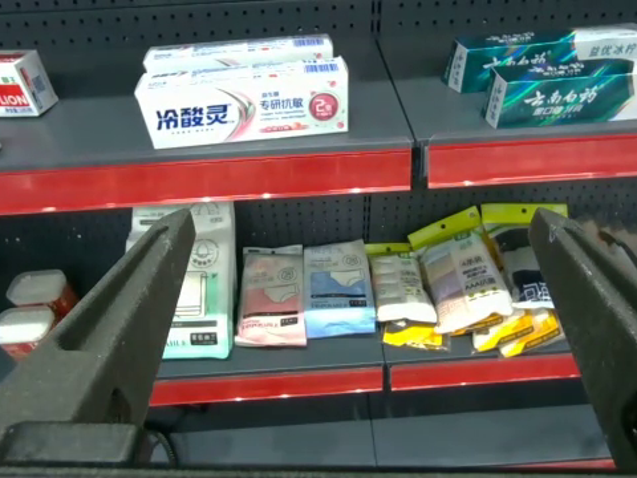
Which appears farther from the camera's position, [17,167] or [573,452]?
[573,452]

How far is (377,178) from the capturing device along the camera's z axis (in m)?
0.408

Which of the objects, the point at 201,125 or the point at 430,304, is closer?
the point at 201,125

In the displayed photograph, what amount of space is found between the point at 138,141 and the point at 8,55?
18.1 cm

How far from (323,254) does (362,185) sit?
42.5 cm

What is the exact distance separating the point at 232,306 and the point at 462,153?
1.586 ft

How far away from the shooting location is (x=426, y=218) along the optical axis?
84.6cm

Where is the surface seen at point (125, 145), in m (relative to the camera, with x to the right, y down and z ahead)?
(-0.183, -0.089, 0.418)

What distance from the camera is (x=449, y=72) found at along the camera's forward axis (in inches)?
19.17

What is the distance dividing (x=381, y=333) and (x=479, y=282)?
184 mm

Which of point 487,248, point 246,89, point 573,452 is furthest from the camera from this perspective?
point 573,452

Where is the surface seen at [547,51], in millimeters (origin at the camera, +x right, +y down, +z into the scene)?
(243, -200, 460)

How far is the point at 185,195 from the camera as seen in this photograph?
41.1 centimetres

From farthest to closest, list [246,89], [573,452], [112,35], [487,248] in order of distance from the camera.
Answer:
1. [573,452]
2. [487,248]
3. [112,35]
4. [246,89]

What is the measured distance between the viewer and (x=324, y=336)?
0.738 m

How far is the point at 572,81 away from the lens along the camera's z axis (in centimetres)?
39.3

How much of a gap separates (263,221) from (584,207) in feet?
2.051

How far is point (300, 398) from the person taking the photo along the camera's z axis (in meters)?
1.074

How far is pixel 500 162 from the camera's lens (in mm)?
409

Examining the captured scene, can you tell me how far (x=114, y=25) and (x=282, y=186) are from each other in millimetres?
395

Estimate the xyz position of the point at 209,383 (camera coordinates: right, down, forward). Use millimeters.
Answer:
(-176, 231, 710)

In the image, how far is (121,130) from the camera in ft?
1.447
